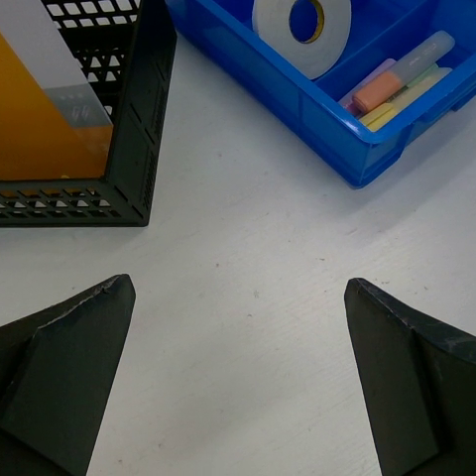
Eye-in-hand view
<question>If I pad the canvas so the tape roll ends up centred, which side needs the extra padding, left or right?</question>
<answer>right</answer>
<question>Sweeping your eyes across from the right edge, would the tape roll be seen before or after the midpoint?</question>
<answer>before</answer>
